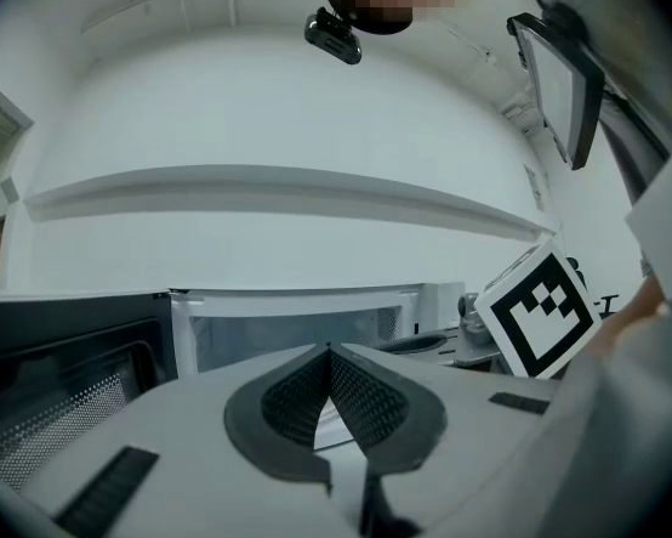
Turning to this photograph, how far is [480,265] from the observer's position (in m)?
1.141

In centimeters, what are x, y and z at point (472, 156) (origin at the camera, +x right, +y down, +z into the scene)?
(99.9, -79.4, 102.3)

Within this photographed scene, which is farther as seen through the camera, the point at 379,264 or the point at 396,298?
the point at 379,264

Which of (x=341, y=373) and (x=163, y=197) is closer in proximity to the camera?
(x=341, y=373)

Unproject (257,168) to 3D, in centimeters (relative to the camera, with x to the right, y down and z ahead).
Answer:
(-31.0, -40.4, 63.2)

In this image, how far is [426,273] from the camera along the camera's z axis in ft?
3.230

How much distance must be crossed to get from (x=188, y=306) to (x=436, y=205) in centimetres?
124.6

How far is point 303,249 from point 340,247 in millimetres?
170

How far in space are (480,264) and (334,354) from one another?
147.7 cm

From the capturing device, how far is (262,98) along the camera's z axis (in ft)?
2.013

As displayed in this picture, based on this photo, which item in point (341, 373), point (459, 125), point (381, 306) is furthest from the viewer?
point (459, 125)

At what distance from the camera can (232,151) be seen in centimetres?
58.0

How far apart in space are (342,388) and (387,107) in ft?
4.108

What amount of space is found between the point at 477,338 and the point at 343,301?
0.484 ft

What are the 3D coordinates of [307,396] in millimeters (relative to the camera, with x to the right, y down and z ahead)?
(-14, 67, 86)

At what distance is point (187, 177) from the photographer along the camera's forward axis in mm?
595

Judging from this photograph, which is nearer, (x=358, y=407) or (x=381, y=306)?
(x=358, y=407)

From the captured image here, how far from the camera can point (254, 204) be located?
731 mm

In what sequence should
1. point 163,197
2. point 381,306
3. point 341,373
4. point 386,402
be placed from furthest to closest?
point 163,197
point 381,306
point 341,373
point 386,402

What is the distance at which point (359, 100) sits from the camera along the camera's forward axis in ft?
2.496

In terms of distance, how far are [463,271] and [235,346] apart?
129.0 centimetres

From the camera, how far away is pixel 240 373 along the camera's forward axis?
72 mm

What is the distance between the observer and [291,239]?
77.9 cm
